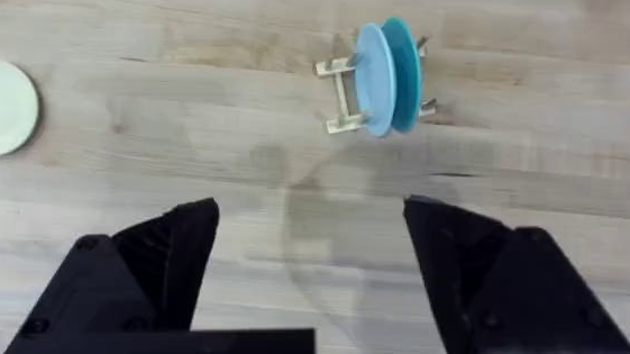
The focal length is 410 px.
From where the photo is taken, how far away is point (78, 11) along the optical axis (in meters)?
0.487

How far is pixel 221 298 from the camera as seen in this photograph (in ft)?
1.605

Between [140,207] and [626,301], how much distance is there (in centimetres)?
58.9

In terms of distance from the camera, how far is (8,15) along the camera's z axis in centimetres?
48.6

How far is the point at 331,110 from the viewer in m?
0.490

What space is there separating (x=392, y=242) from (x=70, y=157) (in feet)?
1.308

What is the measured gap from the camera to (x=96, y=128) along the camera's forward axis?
48.7cm

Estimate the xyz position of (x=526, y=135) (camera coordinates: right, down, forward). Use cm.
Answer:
(25.1, -4.9, 49.3)

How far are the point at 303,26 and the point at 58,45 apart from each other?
0.294 metres

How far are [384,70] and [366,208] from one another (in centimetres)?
17.2

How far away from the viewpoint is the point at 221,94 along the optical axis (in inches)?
19.24

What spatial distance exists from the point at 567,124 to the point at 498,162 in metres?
0.094

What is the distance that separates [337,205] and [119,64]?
12.21 inches

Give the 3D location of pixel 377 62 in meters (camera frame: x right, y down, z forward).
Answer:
(0.062, -0.113, 0.407)

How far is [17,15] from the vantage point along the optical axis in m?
0.486

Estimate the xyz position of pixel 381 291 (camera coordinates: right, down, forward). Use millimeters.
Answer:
(79, 137, 491)

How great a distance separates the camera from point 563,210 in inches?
19.42

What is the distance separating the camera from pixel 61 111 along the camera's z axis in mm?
487
